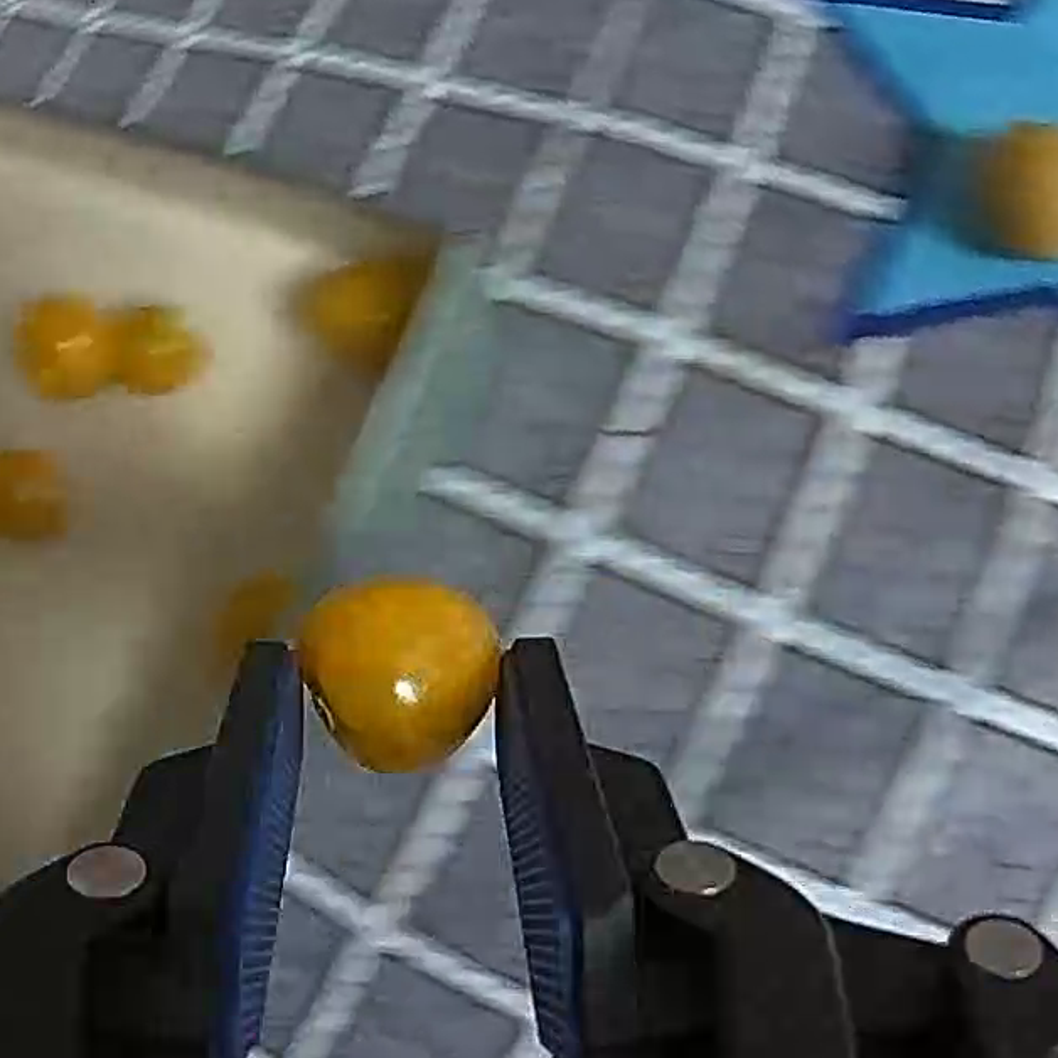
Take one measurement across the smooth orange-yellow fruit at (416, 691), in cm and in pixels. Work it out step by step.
Physical size ≈ 2.2 cm
Edges: (367, 582), (446, 757)
Size in pixels = √((446 − 367)² + (757 − 582)²) = 192 px
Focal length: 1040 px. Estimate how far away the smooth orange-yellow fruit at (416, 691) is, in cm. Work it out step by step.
Depth = focal length × physical size ÷ size in pixels = 1040 × 2.2 ÷ 192 = 11.9 cm
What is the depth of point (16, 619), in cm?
22.8
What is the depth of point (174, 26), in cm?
27.3
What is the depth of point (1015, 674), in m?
0.158
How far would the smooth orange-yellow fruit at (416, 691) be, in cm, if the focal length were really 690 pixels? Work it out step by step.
Depth = focal length × physical size ÷ size in pixels = 690 × 2.2 ÷ 192 = 7.9 cm
